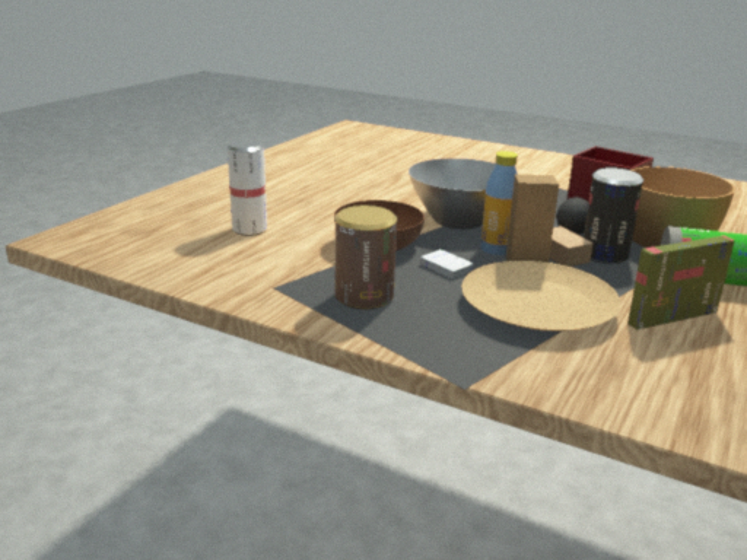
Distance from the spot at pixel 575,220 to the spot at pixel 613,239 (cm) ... 9.6
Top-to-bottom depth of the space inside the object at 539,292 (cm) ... 1.5
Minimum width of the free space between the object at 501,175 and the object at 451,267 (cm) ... 6.7
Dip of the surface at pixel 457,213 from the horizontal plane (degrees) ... 57
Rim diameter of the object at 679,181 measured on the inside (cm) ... 14.7
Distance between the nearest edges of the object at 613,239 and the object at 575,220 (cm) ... 2.9
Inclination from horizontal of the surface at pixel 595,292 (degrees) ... 27
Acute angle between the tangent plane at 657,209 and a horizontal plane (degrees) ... 84
